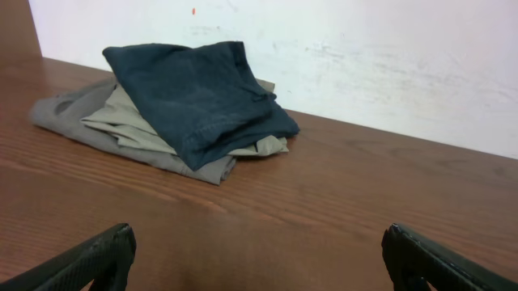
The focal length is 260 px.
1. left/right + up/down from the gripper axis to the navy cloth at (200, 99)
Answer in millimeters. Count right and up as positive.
(-95, -44)
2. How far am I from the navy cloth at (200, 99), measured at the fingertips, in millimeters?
349
